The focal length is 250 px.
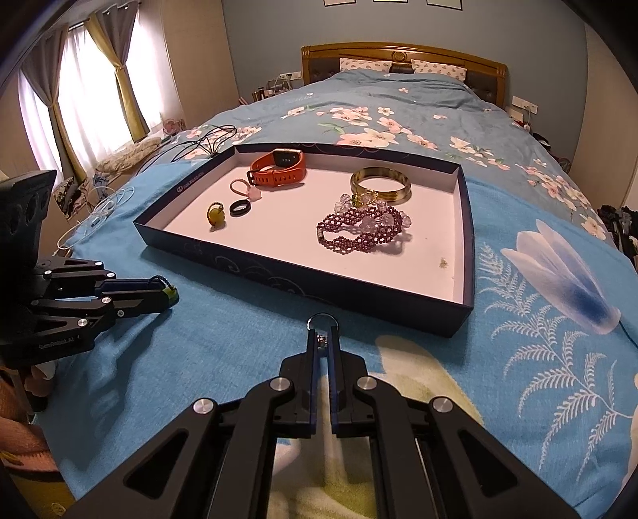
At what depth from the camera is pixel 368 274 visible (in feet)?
0.536

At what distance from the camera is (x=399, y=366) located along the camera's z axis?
0.120 m

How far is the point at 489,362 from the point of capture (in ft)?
0.365

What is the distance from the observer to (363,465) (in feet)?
0.291

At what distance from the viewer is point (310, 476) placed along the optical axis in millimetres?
87

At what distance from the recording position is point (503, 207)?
0.198 metres

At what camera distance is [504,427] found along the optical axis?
84 millimetres

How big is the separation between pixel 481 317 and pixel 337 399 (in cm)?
11.4

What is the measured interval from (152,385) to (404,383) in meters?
0.154

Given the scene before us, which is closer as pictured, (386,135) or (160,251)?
(160,251)

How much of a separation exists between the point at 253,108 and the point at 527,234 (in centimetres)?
131.2

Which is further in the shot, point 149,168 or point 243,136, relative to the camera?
point 243,136

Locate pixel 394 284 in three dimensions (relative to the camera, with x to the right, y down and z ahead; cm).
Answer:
(4.8, 0.5, 15.6)

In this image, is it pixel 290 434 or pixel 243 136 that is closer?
pixel 290 434

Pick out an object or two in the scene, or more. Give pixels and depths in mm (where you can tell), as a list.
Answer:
- floral duvet (399,119): 663 mm
- wooden headboard (402,53)
- thin silver ring (322,318)
- green-stone ring (171,294)

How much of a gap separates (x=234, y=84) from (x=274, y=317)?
10.206 ft

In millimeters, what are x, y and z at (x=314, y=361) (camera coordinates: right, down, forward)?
(-2, 34, 96)

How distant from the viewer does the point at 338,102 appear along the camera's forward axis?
28.26 inches
